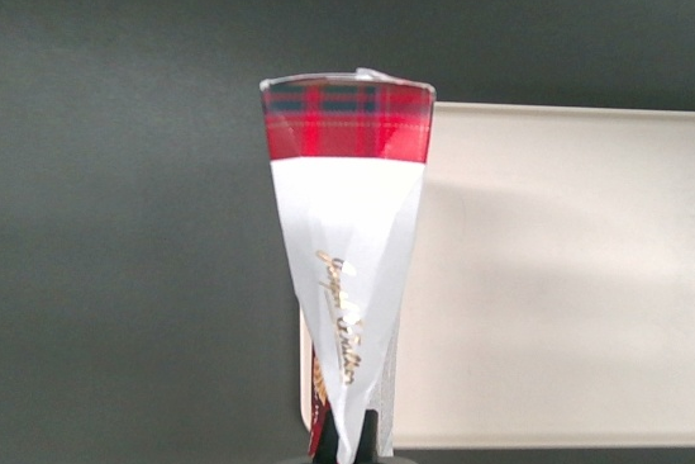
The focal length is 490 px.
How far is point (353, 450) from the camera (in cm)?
12.9
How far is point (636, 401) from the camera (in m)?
0.40
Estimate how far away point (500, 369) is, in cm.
39.3
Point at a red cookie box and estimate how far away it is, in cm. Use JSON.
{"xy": [348, 207], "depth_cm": 12.5}
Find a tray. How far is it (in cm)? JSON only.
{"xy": [582, 283], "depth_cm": 38.2}
